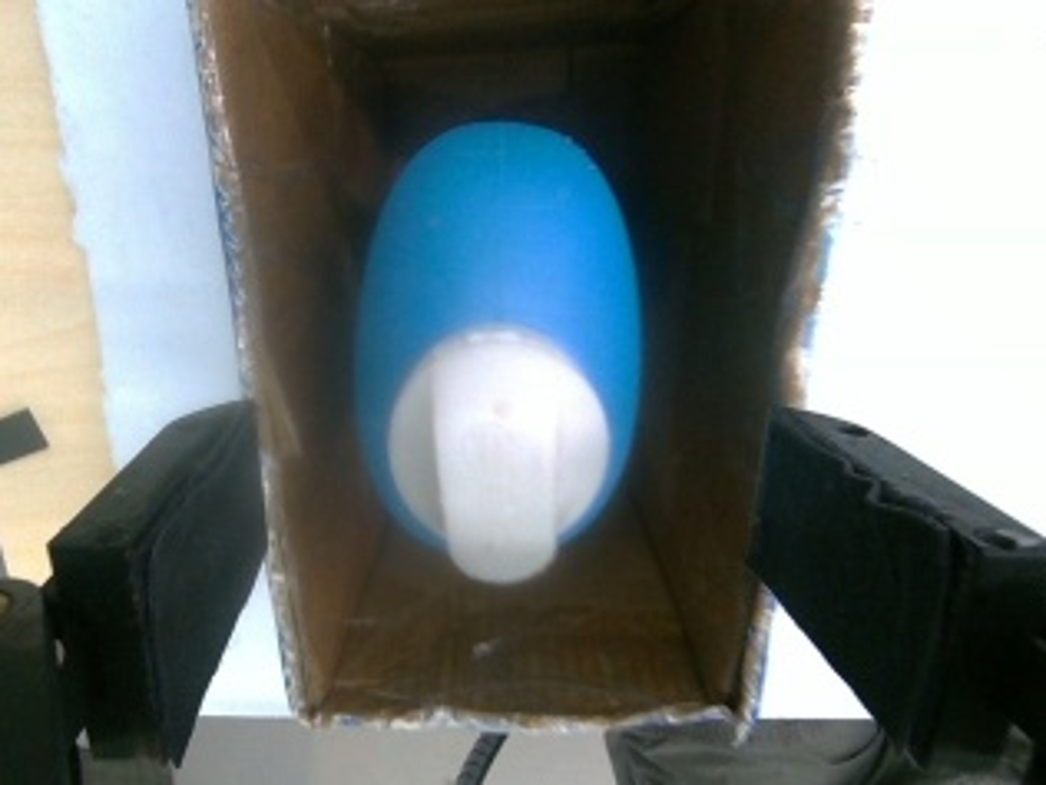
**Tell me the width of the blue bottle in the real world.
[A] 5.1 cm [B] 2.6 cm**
A

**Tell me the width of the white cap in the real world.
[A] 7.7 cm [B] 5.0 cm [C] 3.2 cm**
C

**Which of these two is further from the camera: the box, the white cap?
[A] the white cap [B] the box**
B

